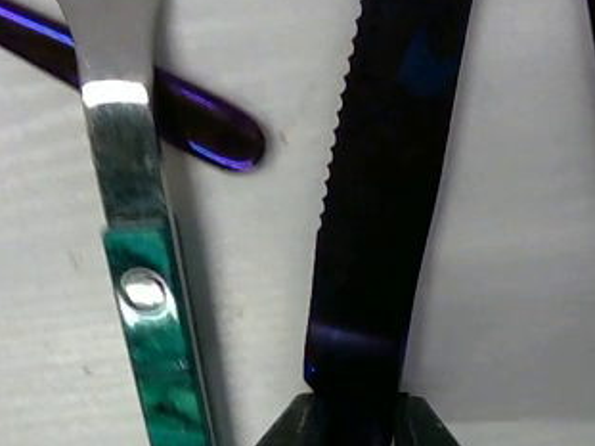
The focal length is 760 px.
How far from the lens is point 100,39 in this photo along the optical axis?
0.424ft

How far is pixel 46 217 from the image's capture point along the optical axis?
144 mm

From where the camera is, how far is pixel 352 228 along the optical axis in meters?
0.129

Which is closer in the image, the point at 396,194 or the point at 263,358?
the point at 396,194

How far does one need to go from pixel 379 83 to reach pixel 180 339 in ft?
0.187

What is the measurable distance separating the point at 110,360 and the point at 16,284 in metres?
0.023

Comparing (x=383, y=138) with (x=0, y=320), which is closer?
(x=383, y=138)

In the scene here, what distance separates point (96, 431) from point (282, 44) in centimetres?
8.8

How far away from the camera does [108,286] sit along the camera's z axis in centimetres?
14.7

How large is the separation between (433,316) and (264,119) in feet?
0.156

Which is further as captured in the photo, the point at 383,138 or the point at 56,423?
the point at 56,423

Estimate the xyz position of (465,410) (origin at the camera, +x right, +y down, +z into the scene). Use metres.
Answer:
(0.034, 0.038, 0.146)

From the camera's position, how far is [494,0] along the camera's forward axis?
0.123 meters

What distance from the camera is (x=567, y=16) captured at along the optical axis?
12.2 centimetres

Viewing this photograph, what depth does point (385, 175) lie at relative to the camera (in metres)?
0.125

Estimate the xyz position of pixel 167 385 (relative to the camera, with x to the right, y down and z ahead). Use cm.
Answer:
(-2.4, 3.0, 14.1)

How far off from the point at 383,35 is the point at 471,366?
0.064 metres

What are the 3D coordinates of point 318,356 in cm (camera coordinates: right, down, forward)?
(0.4, 2.5, 14.0)

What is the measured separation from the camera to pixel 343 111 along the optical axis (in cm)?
12.8

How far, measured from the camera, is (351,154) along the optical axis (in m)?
0.127

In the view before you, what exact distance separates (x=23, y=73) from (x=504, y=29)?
0.267 feet
